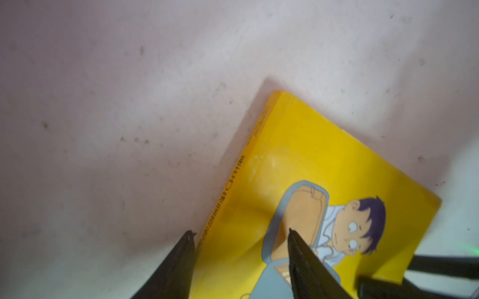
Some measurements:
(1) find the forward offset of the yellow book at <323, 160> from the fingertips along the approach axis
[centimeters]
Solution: Measured along the approach axis, the fingertips are short of the yellow book at <323, 160> by 2.3 centimeters.
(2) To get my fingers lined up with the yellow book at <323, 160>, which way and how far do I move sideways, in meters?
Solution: The lateral move that lines the hand up with the yellow book at <323, 160> is 0.050 meters right.
